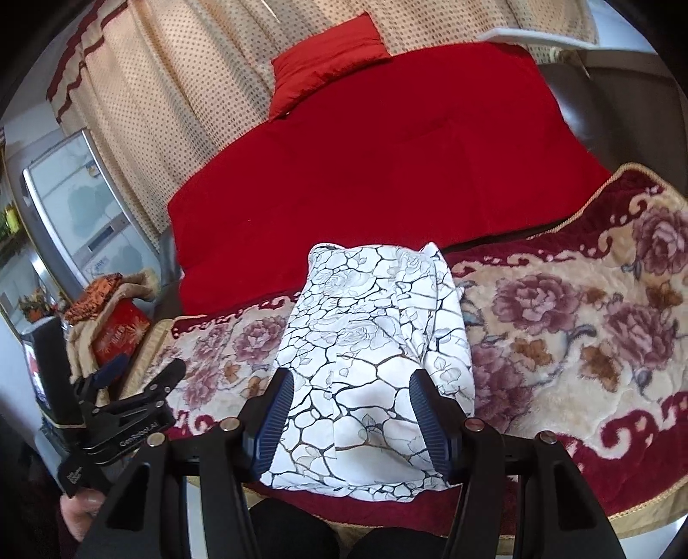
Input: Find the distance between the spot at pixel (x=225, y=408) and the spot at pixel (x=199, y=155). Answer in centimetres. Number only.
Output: 109.0
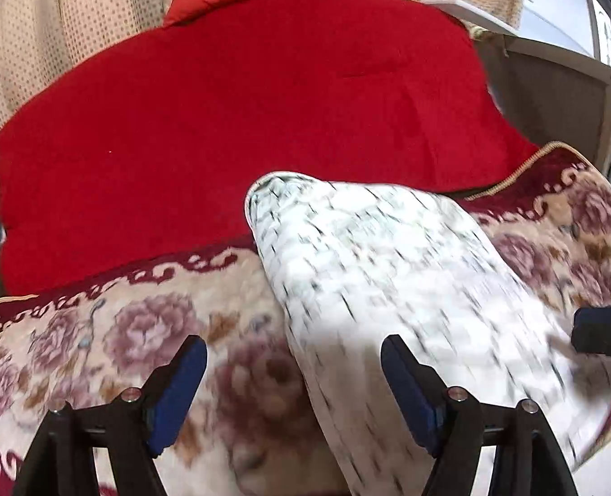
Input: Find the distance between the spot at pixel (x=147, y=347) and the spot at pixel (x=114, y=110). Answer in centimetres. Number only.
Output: 49.5
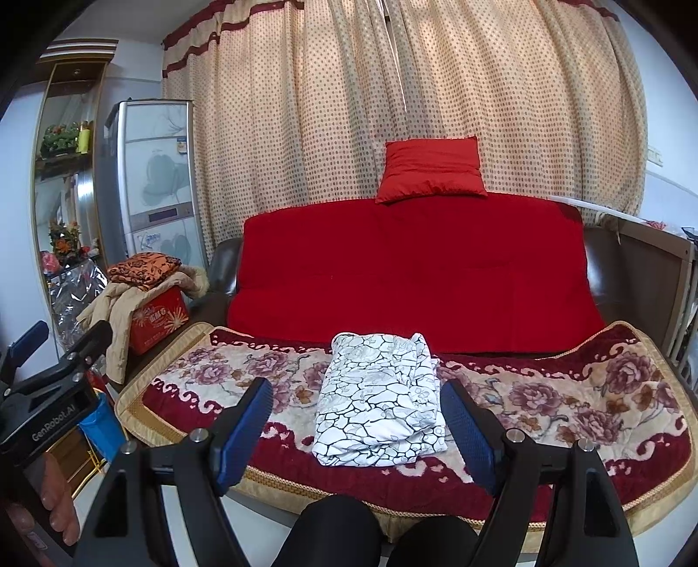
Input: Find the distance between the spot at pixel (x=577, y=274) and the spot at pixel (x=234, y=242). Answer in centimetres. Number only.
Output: 157.0
